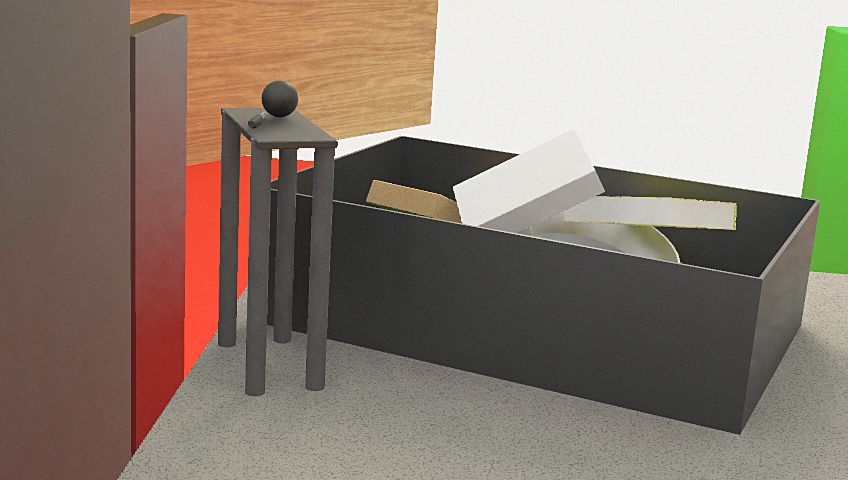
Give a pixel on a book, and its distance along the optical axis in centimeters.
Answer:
(655, 212), 146.6 centimeters

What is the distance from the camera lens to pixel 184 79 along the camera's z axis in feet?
10.390

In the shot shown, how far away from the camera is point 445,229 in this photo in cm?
138.7

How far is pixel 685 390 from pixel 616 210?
28.6 centimetres

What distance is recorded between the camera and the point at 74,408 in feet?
5.756

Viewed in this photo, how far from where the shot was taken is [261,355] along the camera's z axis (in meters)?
1.302

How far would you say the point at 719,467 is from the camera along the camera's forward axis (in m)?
1.218

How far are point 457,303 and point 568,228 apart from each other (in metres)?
0.328

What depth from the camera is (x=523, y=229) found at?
1.466m

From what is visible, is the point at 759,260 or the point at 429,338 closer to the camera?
the point at 429,338

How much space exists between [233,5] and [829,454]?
516.1 cm

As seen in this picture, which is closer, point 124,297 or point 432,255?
point 432,255

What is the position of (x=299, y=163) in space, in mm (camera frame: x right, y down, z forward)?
(-625, -384, 6256)

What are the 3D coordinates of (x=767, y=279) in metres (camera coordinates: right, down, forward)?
(0.353, 0.041, 1.280)

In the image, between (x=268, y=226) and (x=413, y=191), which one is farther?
(x=413, y=191)

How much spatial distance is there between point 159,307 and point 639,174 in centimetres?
172.0

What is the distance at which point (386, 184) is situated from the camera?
5.295 feet

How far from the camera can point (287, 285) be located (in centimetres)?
144.6
